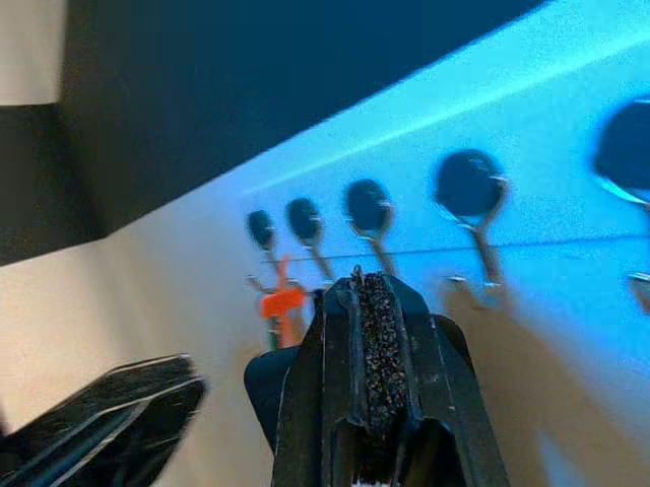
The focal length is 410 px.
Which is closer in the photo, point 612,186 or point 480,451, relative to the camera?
point 480,451

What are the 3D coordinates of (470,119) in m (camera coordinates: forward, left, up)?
(0.109, -0.039, 0.031)

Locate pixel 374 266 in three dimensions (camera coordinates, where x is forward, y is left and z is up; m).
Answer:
(0.152, -0.018, -0.011)

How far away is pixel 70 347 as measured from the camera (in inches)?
21.14

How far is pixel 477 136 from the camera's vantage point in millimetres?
108

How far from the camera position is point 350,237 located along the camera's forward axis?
0.159 m

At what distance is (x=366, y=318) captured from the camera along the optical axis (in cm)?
8.6

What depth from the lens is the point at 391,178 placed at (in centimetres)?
13.6

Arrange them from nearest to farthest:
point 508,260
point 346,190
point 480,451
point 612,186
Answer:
1. point 480,451
2. point 612,186
3. point 508,260
4. point 346,190

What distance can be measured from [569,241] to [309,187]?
4.03 inches

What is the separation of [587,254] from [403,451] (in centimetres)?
6.3

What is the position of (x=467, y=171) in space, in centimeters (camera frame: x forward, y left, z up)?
(11.2, -3.9, 1.8)

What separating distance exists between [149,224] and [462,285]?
0.347m

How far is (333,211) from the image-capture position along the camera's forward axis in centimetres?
16.3

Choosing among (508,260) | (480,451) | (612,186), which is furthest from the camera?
(508,260)

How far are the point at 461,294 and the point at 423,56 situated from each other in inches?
2.78

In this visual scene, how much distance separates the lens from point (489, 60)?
102 mm

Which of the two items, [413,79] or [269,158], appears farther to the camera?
[269,158]

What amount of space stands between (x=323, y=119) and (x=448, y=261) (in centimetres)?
7.3

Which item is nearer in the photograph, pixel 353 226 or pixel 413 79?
pixel 413 79

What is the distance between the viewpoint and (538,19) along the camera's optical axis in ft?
0.299

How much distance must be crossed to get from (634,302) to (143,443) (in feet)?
0.442

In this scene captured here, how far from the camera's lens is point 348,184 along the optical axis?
153 millimetres
